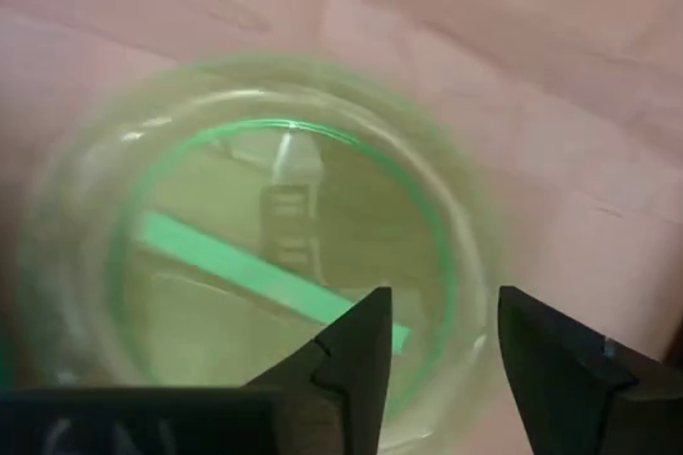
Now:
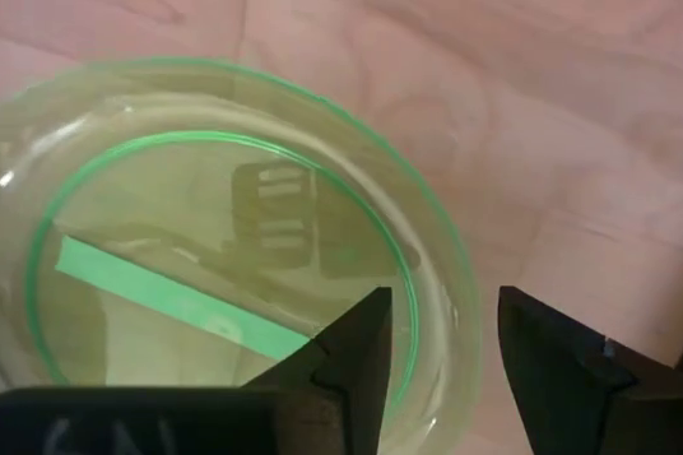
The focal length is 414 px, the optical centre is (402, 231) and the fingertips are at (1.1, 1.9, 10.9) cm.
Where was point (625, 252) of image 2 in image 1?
[628, 227]
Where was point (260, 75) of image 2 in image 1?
[329, 73]
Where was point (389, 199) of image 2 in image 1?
[437, 180]
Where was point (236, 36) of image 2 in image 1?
[313, 42]
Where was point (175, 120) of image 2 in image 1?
[252, 109]
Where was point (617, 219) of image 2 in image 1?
[620, 199]
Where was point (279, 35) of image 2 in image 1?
[346, 40]
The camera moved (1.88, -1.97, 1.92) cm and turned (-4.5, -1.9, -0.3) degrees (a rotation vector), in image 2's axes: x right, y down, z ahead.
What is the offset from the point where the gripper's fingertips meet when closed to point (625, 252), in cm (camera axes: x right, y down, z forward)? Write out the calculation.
In image 1: (628, 227)
Lens distortion: small
With the camera's turn undone = (628, 227) rotated by (4.5, 1.9, 0.3) degrees = (647, 195)
Parallax in y = 195 - 252 = -57 px
Pixels from centre = 195 - 231 = -36 px
Depth = (focal length * move down - pixels from centre * move ahead) / parallax = (414 * (-1.97) - (-36) * 1.92) / (-57) = (-815.58 - (-69.12)) / (-57) = -746.46 / (-57) = 13.1 cm
Right of the camera = (x - centre x) * depth / focal length = (625 - 402) * 13.1 / 414 = 7.1 cm
Down from the camera = (y - centre y) * depth / focal length = (252 - 231) * 13.1 / 414 = 0.7 cm
From the fingertips = (right, down, depth) - fingertips = (7.1, 0.7, 13.1) - (1.1, 1.9, 10.9) = (6.0, -1.2, 2.2) cm
If I closed now, would that point be between the fingertips? no
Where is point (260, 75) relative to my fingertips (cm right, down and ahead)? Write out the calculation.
In image 1: (329, 73)
Lens distortion: small
With the camera's turn undone = (329, 73) rotated by (4.5, 1.9, 0.3) degrees = (342, 35)
Parallax in x = 342 - 260 = 82 px
Pixels from centre = 342 - 402 = -60 px
Depth = (focal length * move right - pixels from centre * move ahead) / parallax = (414 * 1.88 - (-60) * 1.92) / 82 = (778.32 - (-115.2)) / 82 = 893.52 / 82 = 10.9 cm
Right of the camera = (x - centre x) * depth / focal length = (260 - 402) * 10.9 / 414 = -3.7 cm
Down from the camera = (y - centre y) * depth / focal length = (75 - 231) * 10.9 / 414 = -4.1 cm
From the fingertips = (right, down, depth) - fingertips = (-3.7, -4.1, 10.9) - (1.1, 1.9, 10.9) = (-4.8, -6.0, 0.0) cm
If I closed now, would that point be between the fingertips? no
